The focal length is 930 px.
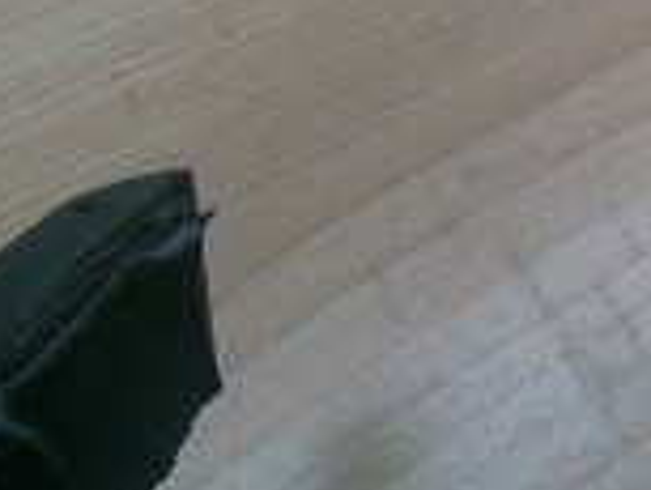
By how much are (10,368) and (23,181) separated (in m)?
0.098

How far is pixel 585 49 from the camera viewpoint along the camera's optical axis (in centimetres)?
14.6

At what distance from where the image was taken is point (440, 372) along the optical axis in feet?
0.432

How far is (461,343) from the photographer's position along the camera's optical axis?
0.435ft

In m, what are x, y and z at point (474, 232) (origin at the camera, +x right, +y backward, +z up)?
(0.022, -0.139, 0.002)

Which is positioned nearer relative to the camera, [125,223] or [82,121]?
[125,223]

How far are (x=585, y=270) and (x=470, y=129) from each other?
0.030 metres

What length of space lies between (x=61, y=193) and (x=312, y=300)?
46 millimetres

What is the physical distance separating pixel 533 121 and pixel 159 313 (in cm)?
7.9

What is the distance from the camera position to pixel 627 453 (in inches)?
4.75

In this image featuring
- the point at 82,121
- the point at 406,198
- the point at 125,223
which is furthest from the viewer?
the point at 82,121

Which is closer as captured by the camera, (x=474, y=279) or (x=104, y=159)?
(x=474, y=279)

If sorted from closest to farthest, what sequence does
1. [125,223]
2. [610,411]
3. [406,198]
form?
[125,223]
[610,411]
[406,198]

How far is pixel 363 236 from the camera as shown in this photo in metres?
0.143

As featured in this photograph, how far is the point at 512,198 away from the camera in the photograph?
13.9 centimetres

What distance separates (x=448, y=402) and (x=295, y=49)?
67 millimetres

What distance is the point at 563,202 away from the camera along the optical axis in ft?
0.448

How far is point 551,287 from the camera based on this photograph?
0.433 feet

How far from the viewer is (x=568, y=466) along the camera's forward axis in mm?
122

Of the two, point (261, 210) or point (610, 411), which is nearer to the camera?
point (610, 411)

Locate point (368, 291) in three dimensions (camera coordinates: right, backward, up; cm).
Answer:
(0.7, -13.9, -0.7)

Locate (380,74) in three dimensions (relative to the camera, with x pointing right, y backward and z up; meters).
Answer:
(0.009, -0.154, 0.028)

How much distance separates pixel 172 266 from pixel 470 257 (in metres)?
0.063
